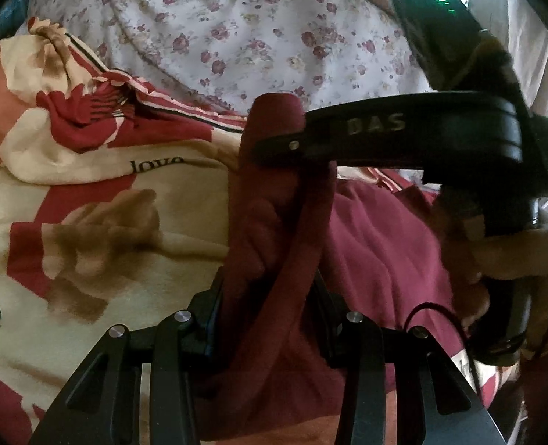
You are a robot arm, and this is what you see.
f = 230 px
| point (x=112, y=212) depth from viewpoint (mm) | 146 |
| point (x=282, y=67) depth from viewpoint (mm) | 274 |
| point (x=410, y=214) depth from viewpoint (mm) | 278 |
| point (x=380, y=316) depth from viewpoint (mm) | 149 |
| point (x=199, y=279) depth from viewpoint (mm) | 143 |
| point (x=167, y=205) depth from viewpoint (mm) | 166 |
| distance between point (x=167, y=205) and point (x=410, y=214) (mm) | 299 |
